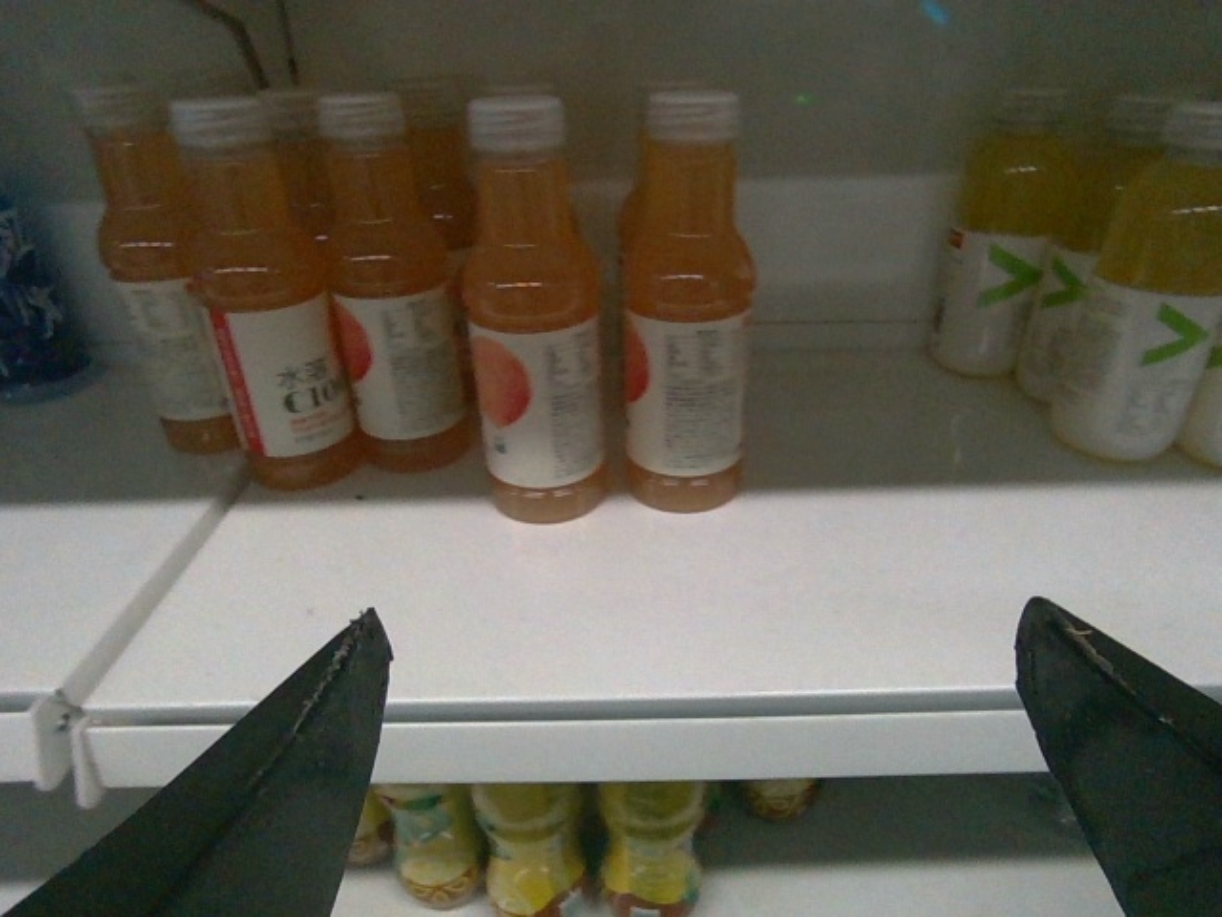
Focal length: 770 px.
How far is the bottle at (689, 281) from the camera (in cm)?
36.1
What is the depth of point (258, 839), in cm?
6.9
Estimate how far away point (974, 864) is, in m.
0.541
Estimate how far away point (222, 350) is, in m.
0.387
